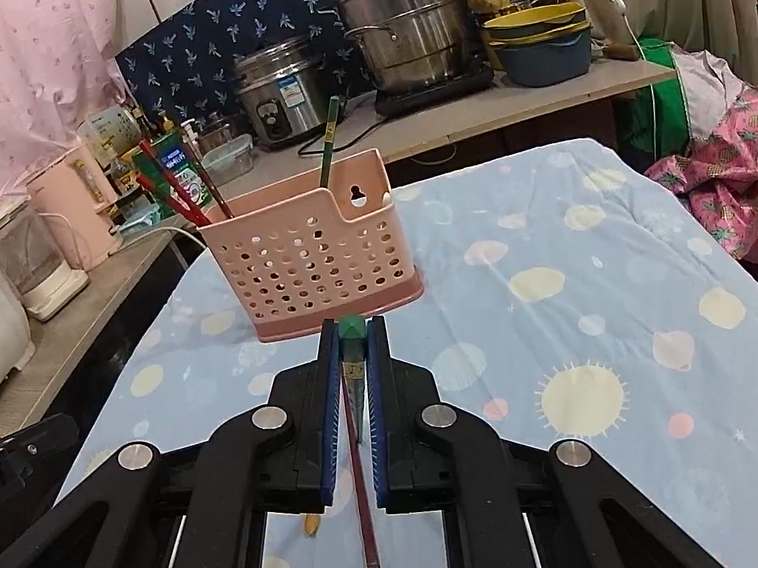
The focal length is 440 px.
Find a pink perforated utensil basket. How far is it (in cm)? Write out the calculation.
Location: (303, 252)
Edges: (228, 280), (400, 222)
Size in pixels = sqrt((400 - 228)**2 + (280 - 222)**2) = 182 px
Actual size ~ 17.8 cm
Distance from the camera = focal length * actual size / size in pixels = 440 * 17.8 / 182 = 43.0 cm
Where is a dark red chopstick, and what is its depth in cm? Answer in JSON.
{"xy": [369, 536], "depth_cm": 22.4}
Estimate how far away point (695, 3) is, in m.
0.85
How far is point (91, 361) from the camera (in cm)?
68.3
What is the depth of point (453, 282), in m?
0.42
